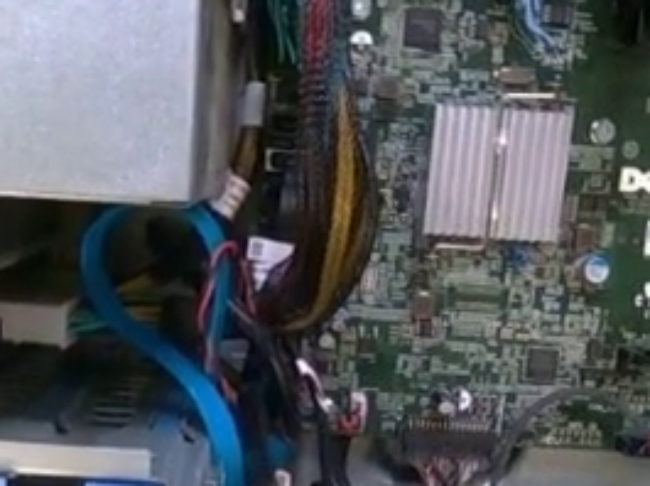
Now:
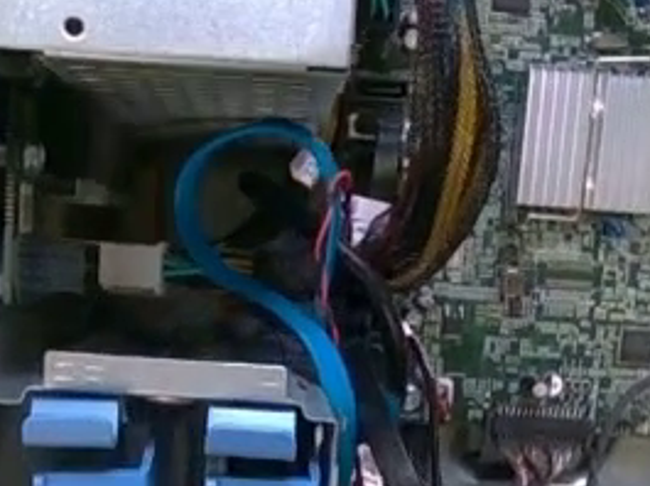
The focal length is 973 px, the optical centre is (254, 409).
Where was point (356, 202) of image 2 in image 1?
[261, 247]
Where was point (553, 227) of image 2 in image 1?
[462, 254]
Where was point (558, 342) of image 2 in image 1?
[466, 360]
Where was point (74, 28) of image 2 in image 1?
out of view
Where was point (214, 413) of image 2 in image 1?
out of view
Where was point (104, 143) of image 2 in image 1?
[10, 215]
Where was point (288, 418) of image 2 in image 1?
out of view
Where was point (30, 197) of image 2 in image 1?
out of view
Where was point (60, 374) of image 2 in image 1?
out of view
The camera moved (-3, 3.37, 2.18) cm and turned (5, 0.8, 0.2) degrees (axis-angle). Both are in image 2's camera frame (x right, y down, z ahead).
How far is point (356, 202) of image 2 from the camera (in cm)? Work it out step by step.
Same point in image 1: (261, 247)
Lens distortion: small
Corrected for the turn = (261, 247) rotated by (-5, -0.8, -0.2) degrees = (247, 333)
Shift in y = 333 - 202 = 131 px
Pixels from centre = 333 - 409 = -76 px
Depth = (focal length × move down - pixels from centre × move ahead) / shift = (973 × 3.37 - (-76) × 2.18) / 131 = (3279.01 - (-165.68)) / 131 = 3444.69 / 131 = 26.3 cm
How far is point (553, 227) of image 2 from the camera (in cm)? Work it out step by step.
Same point in image 1: (462, 254)
Lens distortion: small
Corrected for the turn = (462, 254) rotated by (-5, -0.8, -0.2) degrees = (445, 340)
Shift in y = 340 - 227 = 113 px
Pixels from centre = 340 - 409 = -69 px
Depth = (focal length × move down - pixels from centre × move ahead) / shift = (973 × 3.37 - (-69) × 2.18) / 113 = (3279.01 - (-150.42)) / 113 = 3429.43 / 113 = 30.3 cm
